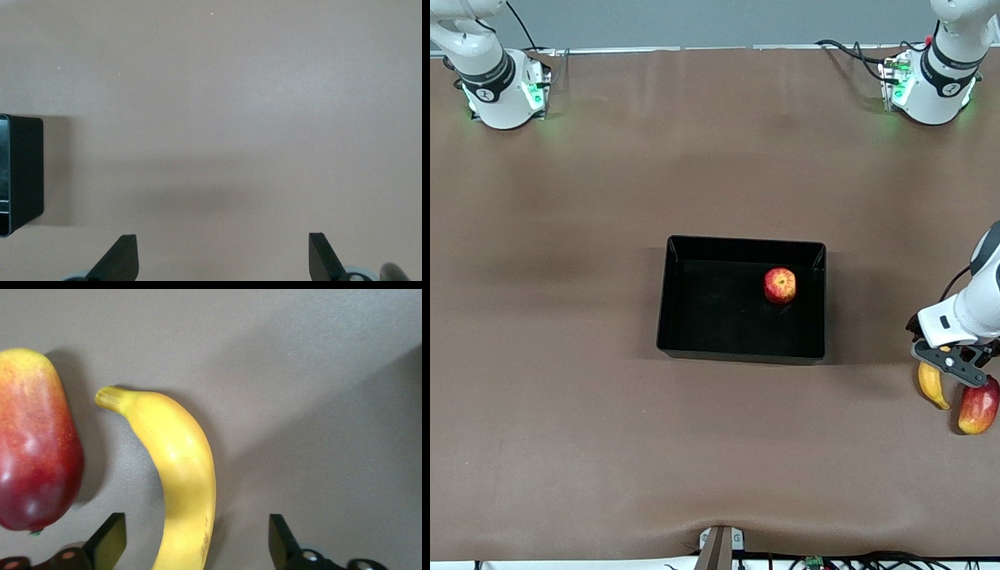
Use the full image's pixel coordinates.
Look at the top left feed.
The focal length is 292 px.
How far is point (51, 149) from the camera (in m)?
0.65
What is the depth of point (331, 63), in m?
0.61
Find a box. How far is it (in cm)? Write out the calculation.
Position in the image: (21, 173)
Endpoints: (21, 116), (21, 226)
Apparent span = 226 - 116 = 110 px
Physical span ≈ 22.5 cm
Depth = focal length * physical span / apparent span = 292 * 22.5 / 110 = 59.7 cm
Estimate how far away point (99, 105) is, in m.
0.64
